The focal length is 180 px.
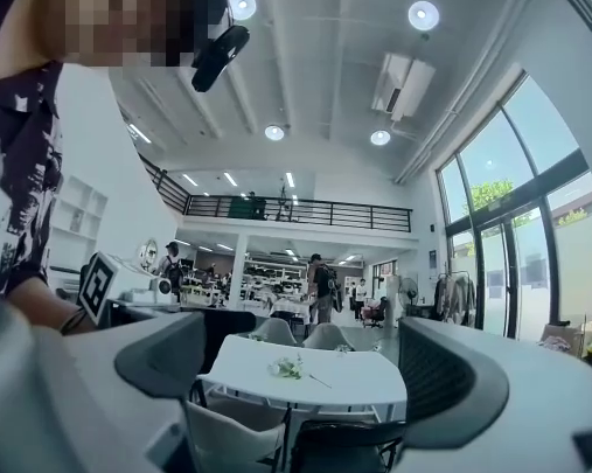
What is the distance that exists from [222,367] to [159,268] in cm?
291.2

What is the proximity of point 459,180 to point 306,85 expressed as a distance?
16.464ft

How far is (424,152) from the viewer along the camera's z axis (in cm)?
396.7

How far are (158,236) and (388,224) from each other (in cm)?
637.7

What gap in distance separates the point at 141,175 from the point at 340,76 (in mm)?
5123

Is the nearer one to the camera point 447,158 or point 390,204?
point 447,158

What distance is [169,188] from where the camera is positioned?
525.5 cm

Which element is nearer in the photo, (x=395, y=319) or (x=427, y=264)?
(x=427, y=264)

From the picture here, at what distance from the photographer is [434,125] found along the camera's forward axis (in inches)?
123.53

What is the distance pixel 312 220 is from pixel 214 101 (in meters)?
5.509

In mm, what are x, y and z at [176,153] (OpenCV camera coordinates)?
(-5421, -3725, 6658)

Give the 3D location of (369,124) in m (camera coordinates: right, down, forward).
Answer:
(2.417, -3.706, 4.932)

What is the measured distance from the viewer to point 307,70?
3.762 meters

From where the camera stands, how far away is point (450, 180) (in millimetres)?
3731

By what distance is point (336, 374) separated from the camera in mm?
809

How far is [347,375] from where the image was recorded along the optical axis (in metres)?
0.797

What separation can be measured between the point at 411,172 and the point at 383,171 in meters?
1.100

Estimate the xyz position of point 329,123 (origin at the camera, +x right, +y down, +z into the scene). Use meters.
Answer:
(1.168, -3.965, 5.430)

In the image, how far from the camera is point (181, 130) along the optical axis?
5.917 m

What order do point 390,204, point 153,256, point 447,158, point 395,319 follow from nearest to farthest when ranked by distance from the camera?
point 153,256
point 447,158
point 395,319
point 390,204

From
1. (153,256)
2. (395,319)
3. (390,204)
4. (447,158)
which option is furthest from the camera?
(390,204)

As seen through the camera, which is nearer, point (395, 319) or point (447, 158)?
point (447, 158)

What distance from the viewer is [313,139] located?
6182 millimetres
